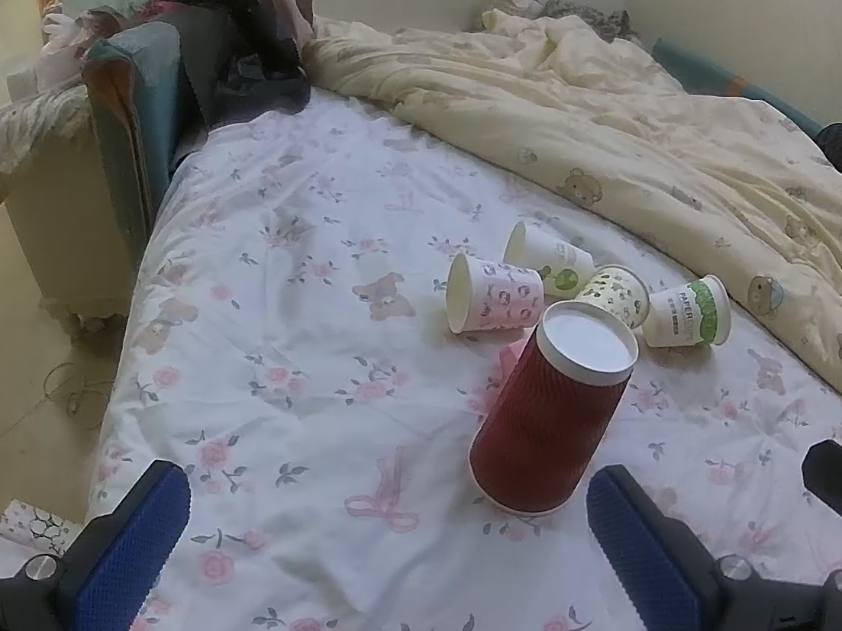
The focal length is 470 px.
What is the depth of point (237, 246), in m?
0.457
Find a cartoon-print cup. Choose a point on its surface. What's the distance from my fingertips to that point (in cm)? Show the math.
Where the fingertips would meet: at (386, 454), depth ≈ 13.1 cm
Cartoon-print cup: at (488, 295), depth ≈ 37.5 cm
Forward = object depth − fingertip depth = 37.5 − 13.1 = 24.4 cm
Right of the fingertips ≈ 8.2 cm
Down from the fingertips ≈ -6.4 cm
Distance = √(forward² + right² + down²) = √(24.4² + 8.2² + (-6.4)²) = 26.5 cm
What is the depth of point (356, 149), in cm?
65.7
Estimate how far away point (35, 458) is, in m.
0.734
